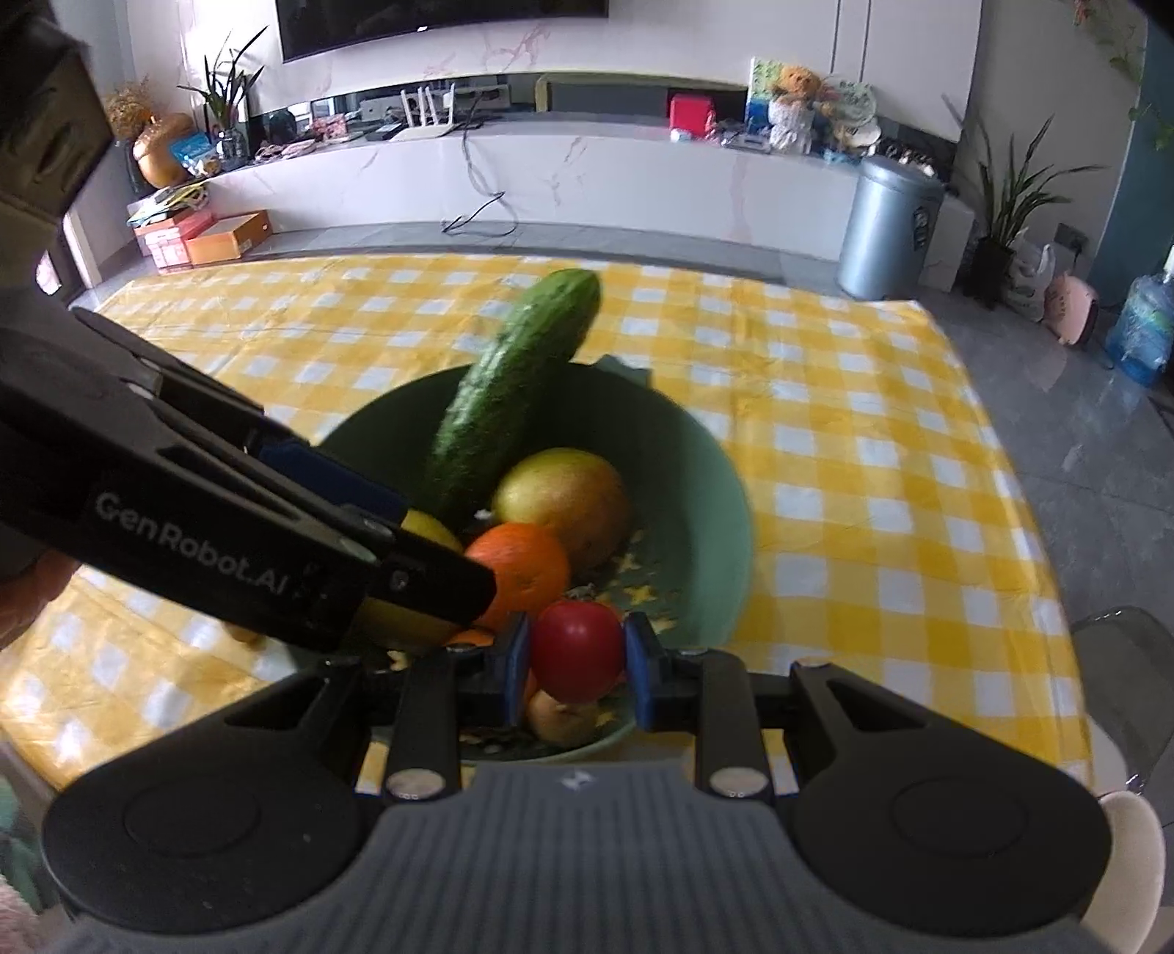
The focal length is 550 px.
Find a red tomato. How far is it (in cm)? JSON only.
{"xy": [577, 641], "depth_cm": 13.6}
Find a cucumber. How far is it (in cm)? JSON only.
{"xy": [548, 323], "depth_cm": 23.2}
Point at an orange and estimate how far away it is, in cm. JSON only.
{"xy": [523, 555], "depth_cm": 20.8}
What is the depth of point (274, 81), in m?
1.461
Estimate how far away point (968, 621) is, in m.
0.250
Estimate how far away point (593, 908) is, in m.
0.036
